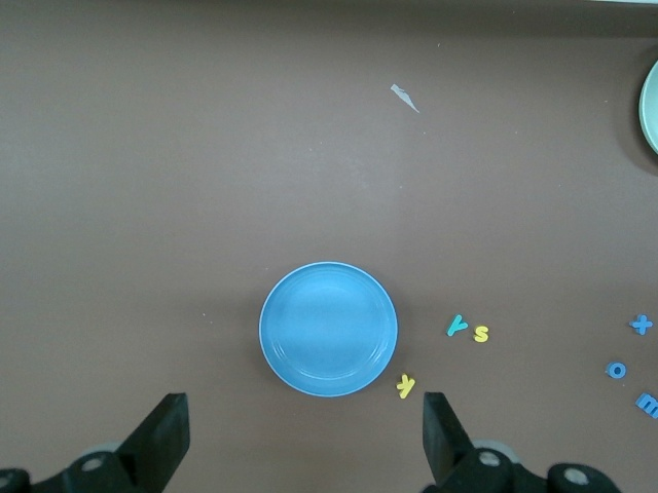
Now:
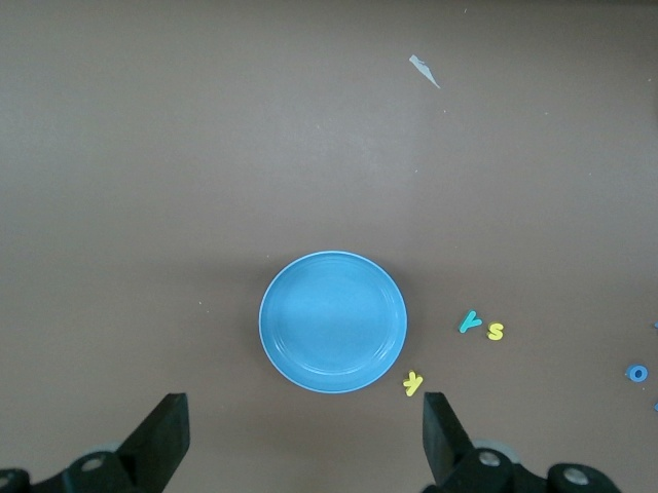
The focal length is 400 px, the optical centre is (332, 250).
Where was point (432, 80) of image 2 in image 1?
[412, 106]
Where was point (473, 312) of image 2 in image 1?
[459, 316]
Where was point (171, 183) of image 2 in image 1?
[176, 203]
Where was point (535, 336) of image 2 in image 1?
[518, 337]
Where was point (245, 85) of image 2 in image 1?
[243, 114]
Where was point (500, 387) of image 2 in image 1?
[488, 388]
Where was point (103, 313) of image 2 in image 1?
[112, 326]
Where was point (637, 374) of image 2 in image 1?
[617, 371]
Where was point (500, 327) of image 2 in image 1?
[485, 329]
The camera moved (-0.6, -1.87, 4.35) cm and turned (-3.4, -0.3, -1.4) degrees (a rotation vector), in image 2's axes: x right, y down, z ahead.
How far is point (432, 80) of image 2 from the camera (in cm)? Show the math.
Same point in image 1: (412, 106)
Lens distortion: small
Corrected for the turn = (412, 106) rotated by (3.4, 0.3, 1.4) degrees = (420, 80)
Parallax in x = 420 − 432 = -12 px
Pixels from centre = 420 − 332 = 88 px
Depth = (focal length × move right − pixels from centre × move ahead) / parallax = (400 × (-0.6) − 88 × 4.35) / (-12) = (-240 − 382.8) / (-12) = -622.8 / (-12) = 51.9 cm
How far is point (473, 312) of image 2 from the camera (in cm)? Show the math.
Same point in image 1: (459, 316)
Lens distortion: small
Corrected for the turn = (459, 316) rotated by (3.4, 0.3, 1.4) degrees = (459, 295)
Parallax in y = 295 − 312 = -17 px
Pixels from centre = 295 − 250 = 45 px
Depth = (focal length × move down − pixels from centre × move ahead) / parallax = (400 × (-1.87) − 45 × 4.35) / (-17) = (-748 − 195.75) / (-17) = -943.75 / (-17) = 55.5 cm
